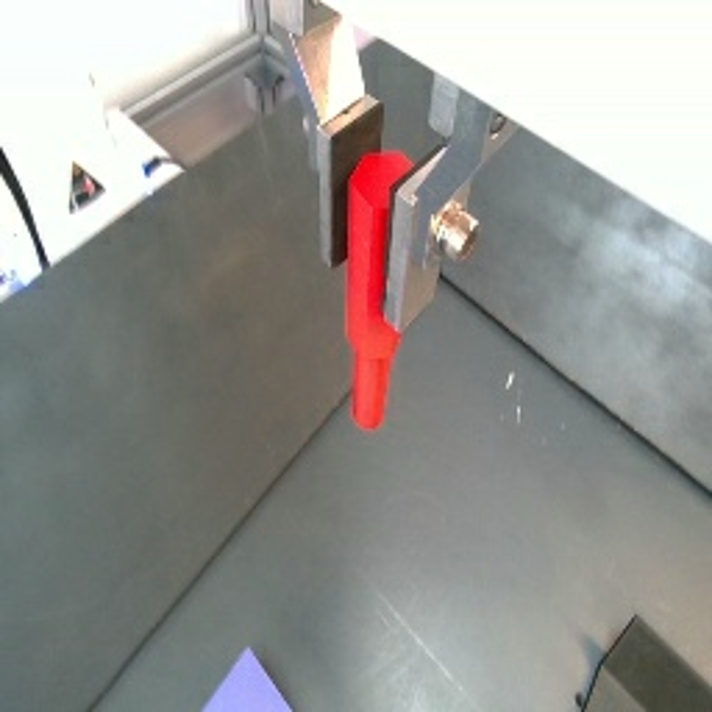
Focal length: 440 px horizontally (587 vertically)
Q: Is the distance from the camera to pixel x=591, y=677 greater than the distance to pixel x=479, y=490?
A: No
Q: Where along the depth axis is pixel x=171, y=118, counting from the camera in inches? Use a full sentence.
A: Relative to the camera, pixel x=171, y=118 sits at a depth of 28.8 inches.
Q: Let me know the depth of pixel x=235, y=502. (in inches) Use a full sentence.
A: As far as I can tell, pixel x=235, y=502 is 14.6 inches from the camera.
Q: distance pixel x=31, y=641 and pixel x=235, y=502
(in inches) Use a full sentence.
A: The distance separating pixel x=31, y=641 and pixel x=235, y=502 is roughly 5.9 inches.
Q: depth from camera for pixel x=62, y=390
(in inches) Use a full sentence.
A: Looking through the camera, pixel x=62, y=390 is about 11.7 inches away.
Q: Give the depth of pixel x=31, y=641 relative to the camera. (in inches) Use a full sentence.
A: Seen from the camera, pixel x=31, y=641 lies at a depth of 11.4 inches.
